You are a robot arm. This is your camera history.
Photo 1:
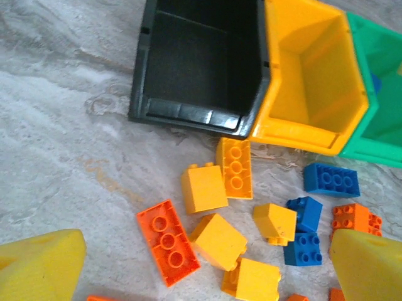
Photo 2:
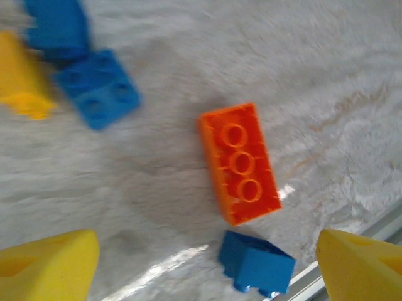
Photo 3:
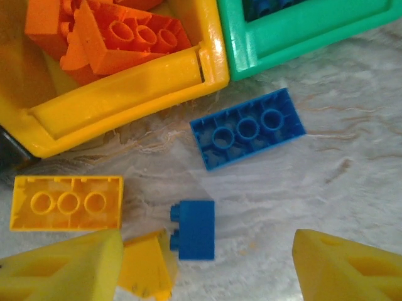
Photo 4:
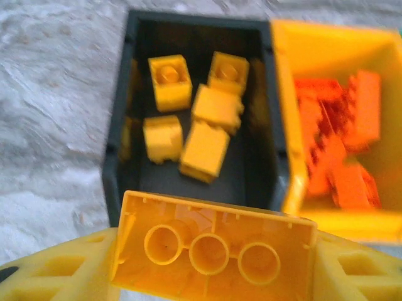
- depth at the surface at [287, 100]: 17.9 cm
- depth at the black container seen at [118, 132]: 16.0 cm
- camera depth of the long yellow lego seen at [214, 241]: 8.2 cm
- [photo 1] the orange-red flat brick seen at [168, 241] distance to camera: 21.2 cm
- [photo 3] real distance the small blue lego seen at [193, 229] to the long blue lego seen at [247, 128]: 6.9 cm
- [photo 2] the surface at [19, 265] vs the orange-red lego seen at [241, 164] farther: the orange-red lego seen at [241, 164]
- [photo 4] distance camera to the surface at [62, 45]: 27.4 cm
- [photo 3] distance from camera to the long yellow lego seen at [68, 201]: 14.6 cm
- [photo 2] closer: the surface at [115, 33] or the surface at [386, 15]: the surface at [115, 33]
